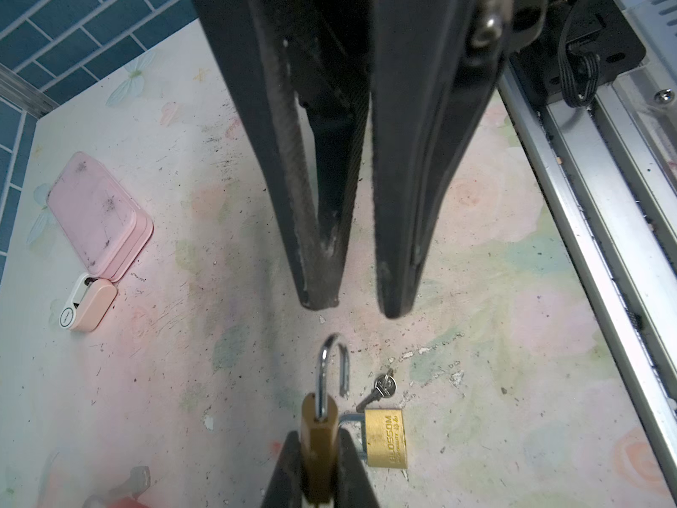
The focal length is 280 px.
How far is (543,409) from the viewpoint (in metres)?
0.185

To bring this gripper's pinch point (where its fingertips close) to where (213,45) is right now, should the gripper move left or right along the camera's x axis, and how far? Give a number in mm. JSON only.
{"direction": "left", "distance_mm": 20}

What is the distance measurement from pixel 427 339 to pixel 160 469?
267 millimetres

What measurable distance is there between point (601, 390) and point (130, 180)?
0.524 meters

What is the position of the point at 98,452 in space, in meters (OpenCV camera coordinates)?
(-0.253, 0.194, 0.264)

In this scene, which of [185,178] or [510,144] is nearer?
[510,144]

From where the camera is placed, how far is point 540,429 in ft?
0.598

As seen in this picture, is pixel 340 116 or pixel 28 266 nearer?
pixel 340 116

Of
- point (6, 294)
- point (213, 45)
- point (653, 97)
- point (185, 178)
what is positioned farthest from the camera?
point (6, 294)

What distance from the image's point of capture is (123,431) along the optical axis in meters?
0.264

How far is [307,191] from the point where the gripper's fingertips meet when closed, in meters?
0.075

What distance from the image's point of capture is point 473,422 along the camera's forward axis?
19.2cm

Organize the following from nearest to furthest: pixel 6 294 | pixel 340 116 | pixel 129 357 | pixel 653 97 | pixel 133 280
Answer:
pixel 340 116 < pixel 653 97 < pixel 129 357 < pixel 133 280 < pixel 6 294

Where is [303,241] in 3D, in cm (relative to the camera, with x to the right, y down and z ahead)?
(-0.9, -0.2, 7.1)

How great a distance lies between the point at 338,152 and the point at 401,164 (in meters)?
0.049

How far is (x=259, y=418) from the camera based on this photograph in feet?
0.757

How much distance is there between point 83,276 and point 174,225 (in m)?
0.123

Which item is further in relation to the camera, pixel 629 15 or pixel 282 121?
pixel 629 15

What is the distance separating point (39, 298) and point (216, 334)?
1.049 ft

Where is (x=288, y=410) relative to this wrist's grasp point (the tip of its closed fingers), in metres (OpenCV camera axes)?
(-0.034, 0.064, 0.137)

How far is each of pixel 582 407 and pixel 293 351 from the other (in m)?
0.200

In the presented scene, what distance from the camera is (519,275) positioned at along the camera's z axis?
0.215 metres

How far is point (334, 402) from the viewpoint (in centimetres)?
7.7

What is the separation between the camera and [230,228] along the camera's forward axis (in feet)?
1.000

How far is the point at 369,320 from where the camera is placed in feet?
0.762

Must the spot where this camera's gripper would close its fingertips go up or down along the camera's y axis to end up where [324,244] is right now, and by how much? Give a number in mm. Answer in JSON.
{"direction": "up", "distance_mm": 60}

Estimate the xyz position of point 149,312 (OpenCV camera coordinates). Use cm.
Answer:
(-21.5, 6.2, 30.1)
